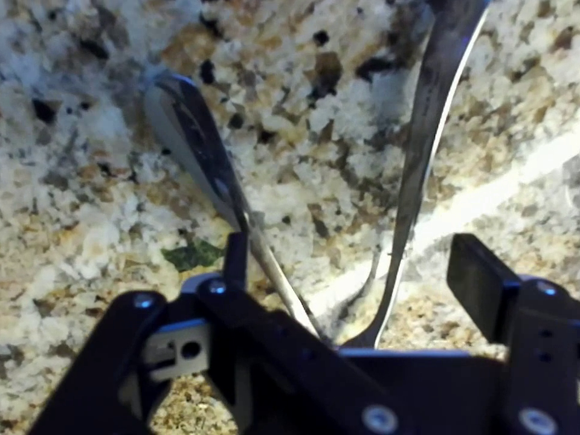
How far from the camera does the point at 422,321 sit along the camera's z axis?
0.211 meters

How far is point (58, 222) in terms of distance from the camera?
0.169m

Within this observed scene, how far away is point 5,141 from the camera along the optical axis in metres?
0.154

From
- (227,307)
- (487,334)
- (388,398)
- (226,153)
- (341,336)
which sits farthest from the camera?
(341,336)

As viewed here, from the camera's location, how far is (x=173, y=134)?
15.7 cm

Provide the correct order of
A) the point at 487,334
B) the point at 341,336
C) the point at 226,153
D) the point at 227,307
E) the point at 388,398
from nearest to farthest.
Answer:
the point at 388,398
the point at 227,307
the point at 487,334
the point at 226,153
the point at 341,336

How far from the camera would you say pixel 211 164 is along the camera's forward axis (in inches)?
6.40

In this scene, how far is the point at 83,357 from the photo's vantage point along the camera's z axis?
9.0 cm

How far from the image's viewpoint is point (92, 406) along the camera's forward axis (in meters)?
0.078

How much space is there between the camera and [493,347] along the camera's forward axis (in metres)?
0.223

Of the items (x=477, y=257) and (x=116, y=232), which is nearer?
(x=477, y=257)

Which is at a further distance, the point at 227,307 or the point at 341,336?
the point at 341,336

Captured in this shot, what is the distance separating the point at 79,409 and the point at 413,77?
0.472 feet

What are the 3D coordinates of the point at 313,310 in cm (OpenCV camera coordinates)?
(1.1, 4.2, 20.1)

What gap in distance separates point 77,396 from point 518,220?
0.178 meters

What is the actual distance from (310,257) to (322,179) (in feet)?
0.117

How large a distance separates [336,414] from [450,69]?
13.0cm

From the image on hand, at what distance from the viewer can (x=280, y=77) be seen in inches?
6.12

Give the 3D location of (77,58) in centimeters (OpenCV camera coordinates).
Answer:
(-7.1, -5.3, 14.5)

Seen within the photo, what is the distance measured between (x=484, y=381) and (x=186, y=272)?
4.99 inches

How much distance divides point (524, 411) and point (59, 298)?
0.176 meters

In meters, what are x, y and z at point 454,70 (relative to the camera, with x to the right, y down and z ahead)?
(0.057, -0.051, 0.158)

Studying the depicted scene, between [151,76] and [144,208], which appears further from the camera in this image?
[144,208]
